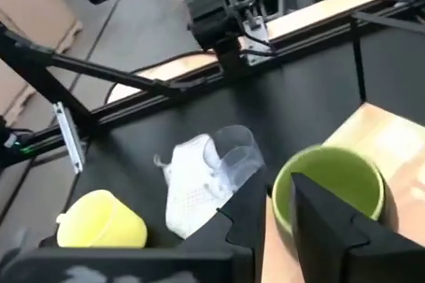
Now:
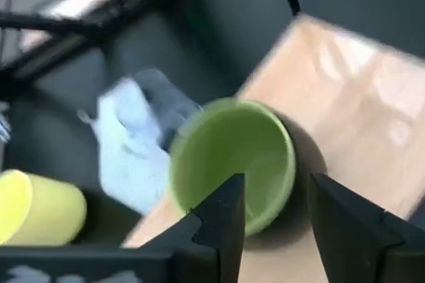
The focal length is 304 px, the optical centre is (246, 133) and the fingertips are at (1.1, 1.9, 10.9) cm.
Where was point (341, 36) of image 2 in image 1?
[402, 119]
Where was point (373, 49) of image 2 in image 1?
out of view
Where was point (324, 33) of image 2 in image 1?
[386, 114]
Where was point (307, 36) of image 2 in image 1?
[371, 116]
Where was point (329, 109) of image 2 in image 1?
[394, 174]
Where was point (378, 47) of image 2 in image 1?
out of view
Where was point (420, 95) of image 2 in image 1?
out of view
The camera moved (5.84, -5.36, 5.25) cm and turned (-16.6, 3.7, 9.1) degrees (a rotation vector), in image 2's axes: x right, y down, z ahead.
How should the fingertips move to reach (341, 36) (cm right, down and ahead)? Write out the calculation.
In image 1: (402, 119)
Lens distortion: small
Corrected for the turn = (402, 119) rotated by (16.6, -3.7, -9.1) degrees = (376, 4)
Parallax in x = 376 - 341 = 35 px
Pixels from centre = 376 - 246 = 130 px
Depth = (focal length · move right - pixels from centre · move ahead) / parallax = (304 · 5.84 - 130 · 5.25) / 35 = (1775.36 - 682.5) / 35 = 1092.86 / 35 = 31.2 cm
Right of the camera = (x - centre x) · depth / focal length = (341 - 246) · 31.2 / 304 = 9.8 cm
Down from the camera = (y - centre y) · depth / focal length = (36 - 133) · 31.2 / 304 = -10.0 cm
Offset = (right, down, depth) - fingertips = (9.8, -10.0, 31.2) - (1.1, 1.9, 10.9) = (8.7, -11.9, 20.3) cm
Between the fingers? no
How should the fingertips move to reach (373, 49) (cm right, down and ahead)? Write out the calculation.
In image 1: out of view, so can't triangulate
Depth by eye ≈ 28.7 cm
Right of the camera = (x - centre x) · depth / focal length = (373 - 246) · 28.7 / 304 = 12.0 cm
Down from the camera = (y - centre y) · depth / focal length = (49 - 133) · 28.7 / 304 = -7.9 cm
Offset = (right, down, depth) - fingertips = (12.0, -7.9, 28.7) - (1.1, 1.9, 10.9) = (10.9, -9.8, 17.8) cm
Between the fingers? no
